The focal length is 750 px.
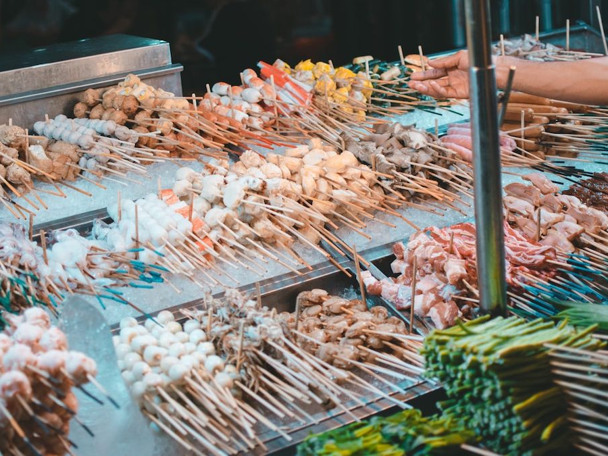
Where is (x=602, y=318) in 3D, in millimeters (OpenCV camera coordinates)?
(1085, 329, 2736)

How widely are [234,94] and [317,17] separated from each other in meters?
3.60

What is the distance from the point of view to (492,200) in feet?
7.95

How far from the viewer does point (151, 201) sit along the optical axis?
13.8ft

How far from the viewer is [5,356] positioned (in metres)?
2.43

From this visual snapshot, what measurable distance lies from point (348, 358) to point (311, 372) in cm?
25

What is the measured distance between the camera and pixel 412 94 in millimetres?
6233

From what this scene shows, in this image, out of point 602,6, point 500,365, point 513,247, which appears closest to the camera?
point 500,365

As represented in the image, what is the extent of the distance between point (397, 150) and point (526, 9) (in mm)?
5093

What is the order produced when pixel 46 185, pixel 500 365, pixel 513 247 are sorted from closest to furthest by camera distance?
1. pixel 500 365
2. pixel 513 247
3. pixel 46 185

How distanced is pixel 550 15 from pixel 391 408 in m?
6.87

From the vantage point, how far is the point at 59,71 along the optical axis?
5320mm

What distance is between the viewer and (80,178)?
490cm

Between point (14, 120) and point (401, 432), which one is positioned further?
point (14, 120)

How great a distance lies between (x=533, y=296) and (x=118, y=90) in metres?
3.31

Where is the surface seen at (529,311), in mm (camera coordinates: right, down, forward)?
(964, 354, 3212)

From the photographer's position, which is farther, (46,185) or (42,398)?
(46,185)

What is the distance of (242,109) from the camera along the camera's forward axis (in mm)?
5606

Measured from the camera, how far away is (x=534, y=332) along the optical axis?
253 cm

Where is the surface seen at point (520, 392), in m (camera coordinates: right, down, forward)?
(0.67, 0.51, 2.34)

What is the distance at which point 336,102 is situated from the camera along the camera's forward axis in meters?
5.85

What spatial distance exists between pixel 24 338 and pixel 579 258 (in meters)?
2.54

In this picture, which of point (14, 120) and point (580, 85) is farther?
point (14, 120)
